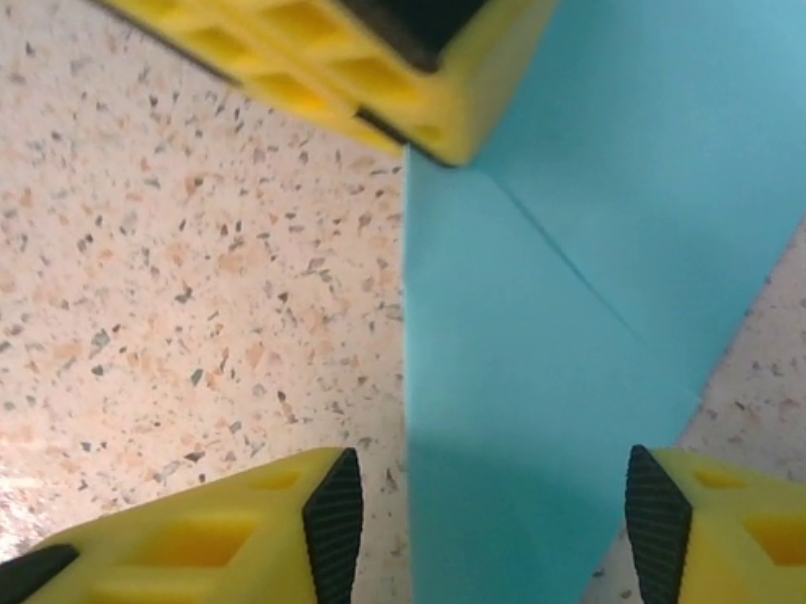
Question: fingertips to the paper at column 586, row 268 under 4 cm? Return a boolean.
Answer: False

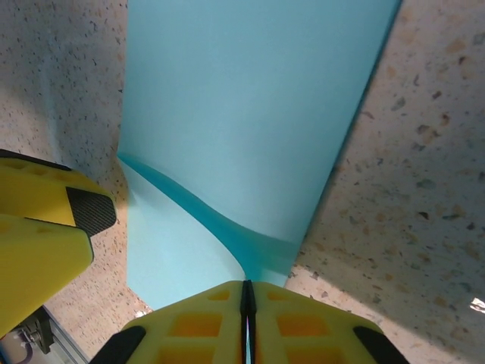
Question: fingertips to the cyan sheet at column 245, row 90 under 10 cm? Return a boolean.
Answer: True

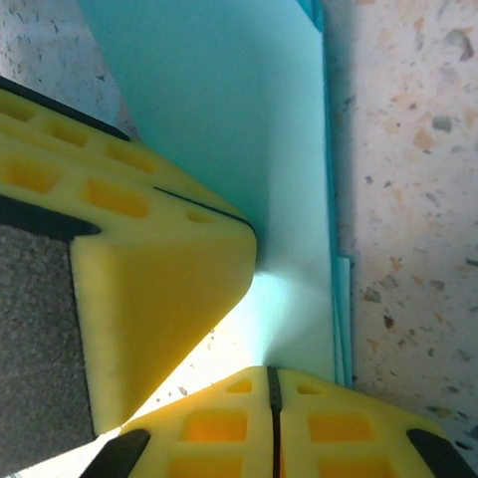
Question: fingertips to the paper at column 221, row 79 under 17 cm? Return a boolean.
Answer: True

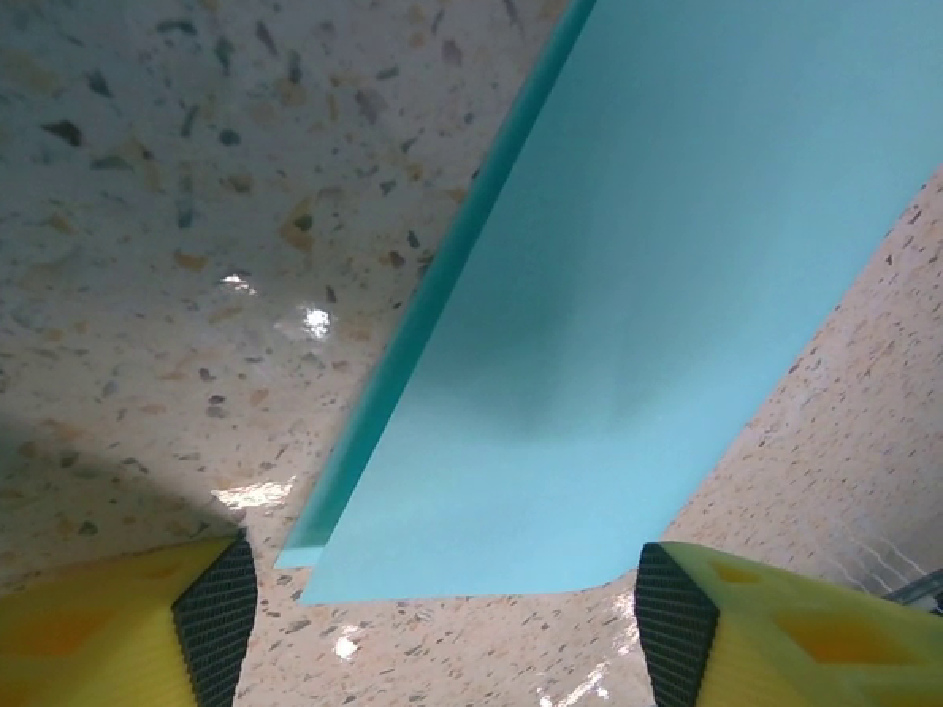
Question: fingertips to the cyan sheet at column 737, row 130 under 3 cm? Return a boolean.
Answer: False

